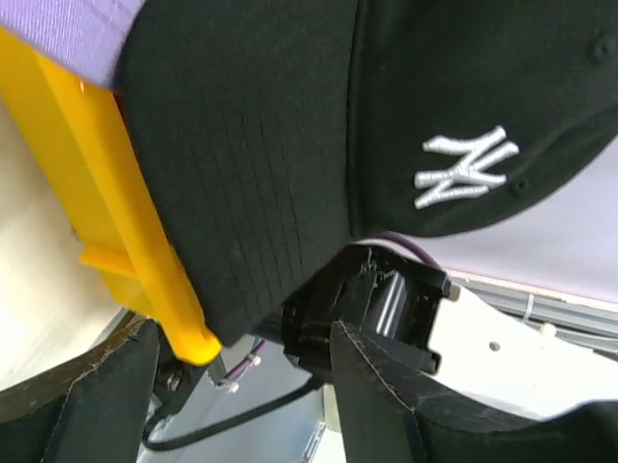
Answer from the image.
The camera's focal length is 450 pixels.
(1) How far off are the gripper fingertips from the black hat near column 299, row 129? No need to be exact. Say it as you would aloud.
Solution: Three inches.
